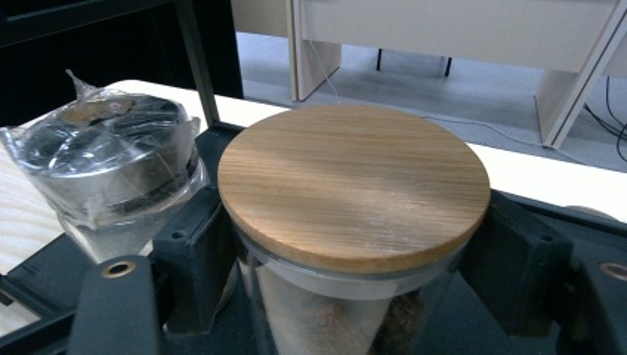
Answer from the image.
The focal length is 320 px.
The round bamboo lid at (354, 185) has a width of 54 mm.
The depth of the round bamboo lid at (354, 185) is 65 mm.
